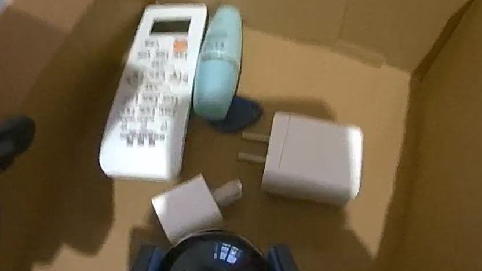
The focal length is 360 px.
Question: If a scanner moves across this frame right to left, which of the large white charger at (x=311, y=158) or the white remote at (x=156, y=91) gets scanned earlier?
Answer: the large white charger

Question: To make the large white charger at (x=311, y=158) bump the white remote at (x=156, y=91) by a sideways shove, should the shove go rightward or leftward, as the camera sees it?
Answer: leftward

Question: In top-left-origin pixel coordinates, would checking whether the y of the teal bottle at (x=218, y=62) is below the y of the small white charger at (x=190, y=209) numerically return true?
Answer: yes

